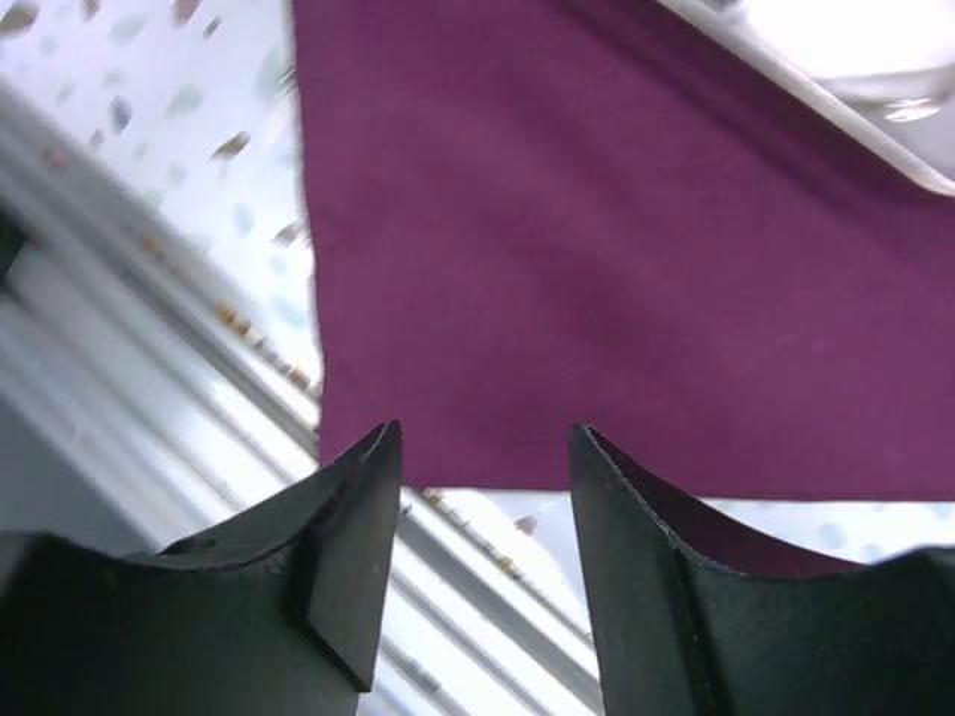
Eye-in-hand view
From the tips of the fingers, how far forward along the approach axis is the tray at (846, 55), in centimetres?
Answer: 12.8
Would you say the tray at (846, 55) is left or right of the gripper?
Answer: right
